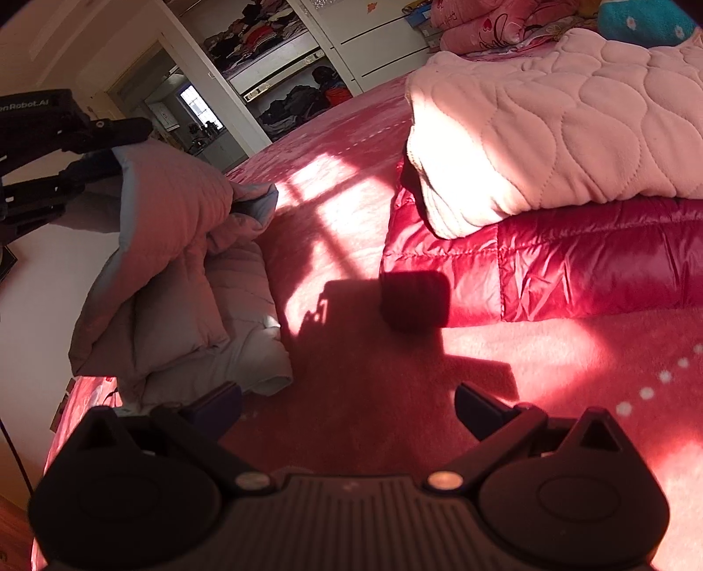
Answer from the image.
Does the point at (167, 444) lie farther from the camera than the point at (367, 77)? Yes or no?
no

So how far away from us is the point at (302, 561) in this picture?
~3.9 cm

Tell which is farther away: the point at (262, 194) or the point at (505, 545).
the point at (262, 194)

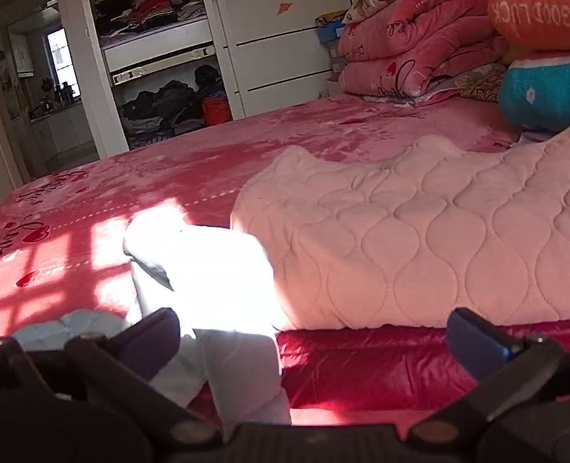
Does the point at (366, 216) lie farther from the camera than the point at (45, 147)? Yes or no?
no

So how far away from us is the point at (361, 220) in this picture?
~29.3 cm

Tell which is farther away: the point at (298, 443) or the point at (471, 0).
the point at (471, 0)

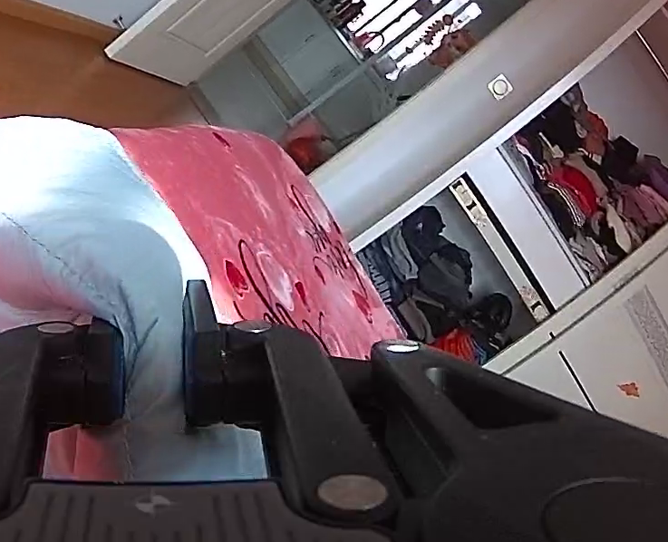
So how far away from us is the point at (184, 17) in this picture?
~220.3 cm

